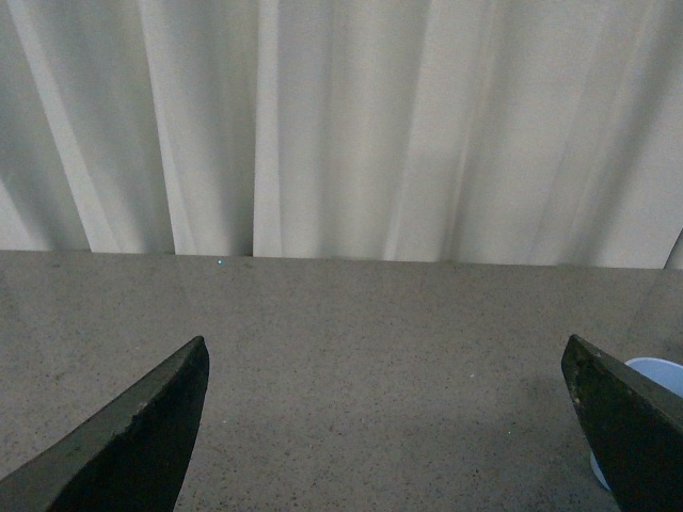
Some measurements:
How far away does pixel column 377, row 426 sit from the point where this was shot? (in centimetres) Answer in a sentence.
The depth is 41.0 centimeters.
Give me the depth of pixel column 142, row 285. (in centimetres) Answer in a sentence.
That's 60.4 centimeters.
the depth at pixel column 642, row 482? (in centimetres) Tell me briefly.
7.8 centimeters, roughly.
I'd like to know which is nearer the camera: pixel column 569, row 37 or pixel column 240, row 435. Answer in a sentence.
I'd say pixel column 240, row 435.
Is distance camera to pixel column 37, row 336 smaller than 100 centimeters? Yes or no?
yes
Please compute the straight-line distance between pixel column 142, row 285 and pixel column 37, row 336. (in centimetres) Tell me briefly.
Roughly 13.8 centimeters in a straight line.
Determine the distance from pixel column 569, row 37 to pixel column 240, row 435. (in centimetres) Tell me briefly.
Around 56.1 centimeters, point to point.
